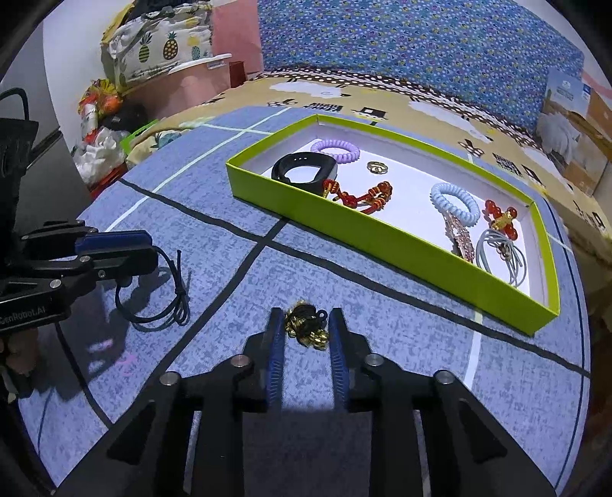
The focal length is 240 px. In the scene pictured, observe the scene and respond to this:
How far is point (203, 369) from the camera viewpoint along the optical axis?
106 millimetres

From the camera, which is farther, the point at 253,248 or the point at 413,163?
the point at 413,163

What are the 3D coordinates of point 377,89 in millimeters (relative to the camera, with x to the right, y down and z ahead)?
(314, -719, 792)

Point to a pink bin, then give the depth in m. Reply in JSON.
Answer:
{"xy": [191, 86], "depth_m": 0.718}

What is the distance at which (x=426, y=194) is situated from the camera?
19.6cm

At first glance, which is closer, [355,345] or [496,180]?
[355,345]

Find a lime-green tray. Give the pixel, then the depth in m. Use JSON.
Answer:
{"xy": [382, 237], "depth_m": 0.134}

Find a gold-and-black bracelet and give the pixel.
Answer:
(306, 325)

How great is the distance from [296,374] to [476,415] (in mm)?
86

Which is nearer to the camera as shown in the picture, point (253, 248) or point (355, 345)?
point (355, 345)

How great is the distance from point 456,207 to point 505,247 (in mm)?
59

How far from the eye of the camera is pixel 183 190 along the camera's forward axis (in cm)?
20.9

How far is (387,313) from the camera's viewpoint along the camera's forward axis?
126 millimetres

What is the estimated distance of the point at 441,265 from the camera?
12.0 centimetres

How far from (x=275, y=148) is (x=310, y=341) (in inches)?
7.36

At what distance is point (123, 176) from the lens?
9.37 inches

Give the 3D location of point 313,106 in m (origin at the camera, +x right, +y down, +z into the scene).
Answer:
(0.026, -0.424, 0.567)

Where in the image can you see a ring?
(377, 167)

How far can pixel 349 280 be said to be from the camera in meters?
0.140

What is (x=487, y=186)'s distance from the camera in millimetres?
187

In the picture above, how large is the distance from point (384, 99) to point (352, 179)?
73.0 centimetres
